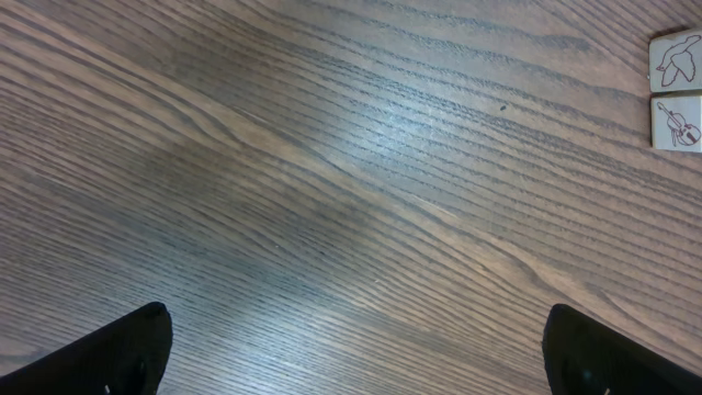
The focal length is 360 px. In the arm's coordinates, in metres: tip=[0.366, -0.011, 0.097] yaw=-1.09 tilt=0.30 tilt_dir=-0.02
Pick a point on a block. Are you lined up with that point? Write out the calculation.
Block: at (676, 110)
Going straight down, the gripper lands at: (322, 222)
Gap right in the image ~ 0.191 m
Gap up in the image ~ 0.064 m
Image right, in the arm's axes = (cos(yaw), sin(yaw)) = (cos(-1.09), sin(-1.09)) = (0.462, -0.887)
Image up, in the arm's axes = (-sin(yaw), cos(yaw)) = (0.887, 0.462)
Move = gap right * image right + gap up * image up = 0.191 * (0.462, -0.887) + 0.064 * (0.887, 0.462) = (0.145, -0.140) m
Goal = tip + move = (0.366, -0.011) + (0.145, -0.140) = (0.511, -0.151) m
Distance to move = sqrt(0.145**2 + (-0.140)**2) = 0.202 m
Lined up (within 0.02 m)? 0.202 >= 0.02, so no
